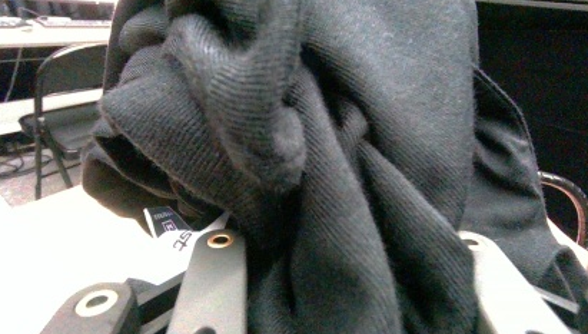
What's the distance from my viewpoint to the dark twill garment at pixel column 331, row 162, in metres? about 0.061 m
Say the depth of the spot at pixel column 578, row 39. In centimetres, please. about 91.0 cm
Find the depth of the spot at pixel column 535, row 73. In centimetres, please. about 99.2 cm
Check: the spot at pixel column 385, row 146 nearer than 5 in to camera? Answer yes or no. yes
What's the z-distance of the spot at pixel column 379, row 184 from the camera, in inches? about 2.5 in
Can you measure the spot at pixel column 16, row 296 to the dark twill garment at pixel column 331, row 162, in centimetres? about 38.3 cm
